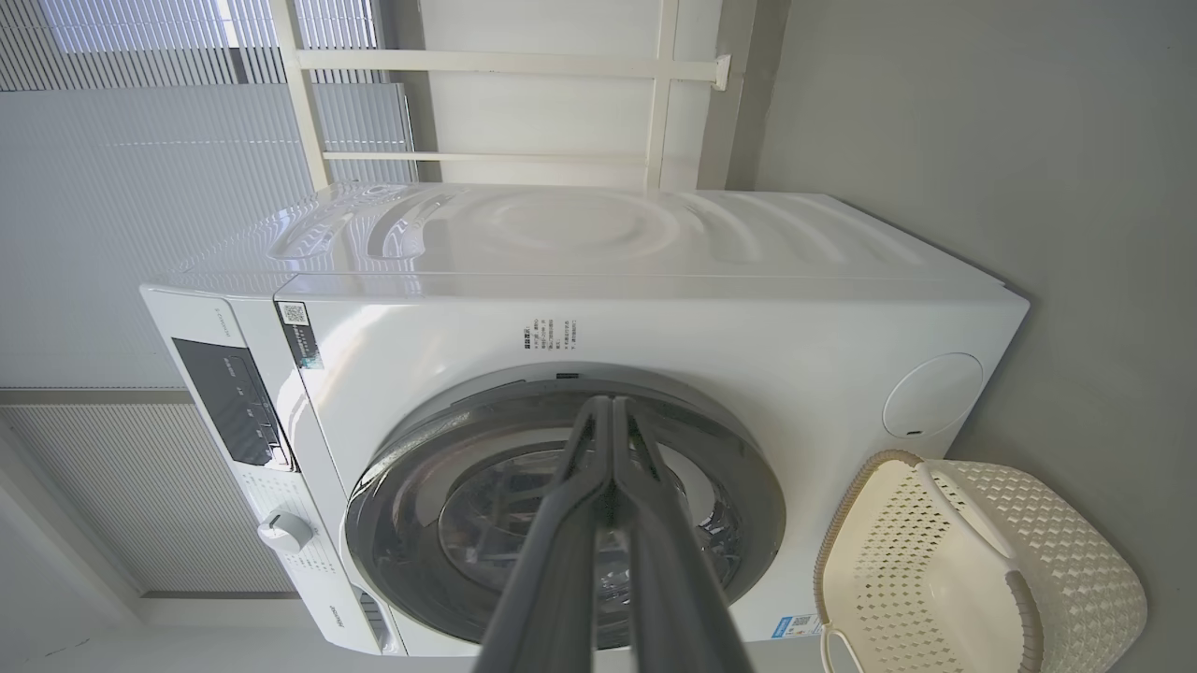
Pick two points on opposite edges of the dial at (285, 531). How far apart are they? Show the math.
Real size ~ 5.2 cm
Endpoints: (269, 515), (302, 548)
Apparent size = sqrt((302 - 269)**2 + (548 - 515)**2) = 47 px
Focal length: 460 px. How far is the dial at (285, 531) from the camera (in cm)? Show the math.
Distance from the camera = focal length * real size / apparent size = 460 * 5.2 / 47 = 50.9 cm
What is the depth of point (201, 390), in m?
0.41
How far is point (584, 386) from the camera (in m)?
0.38
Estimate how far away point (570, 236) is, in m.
0.51
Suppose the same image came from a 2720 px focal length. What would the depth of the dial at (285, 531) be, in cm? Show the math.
Distance from the camera = focal length * real size / apparent size = 2720 * 5.2 / 47 = 300.9 cm
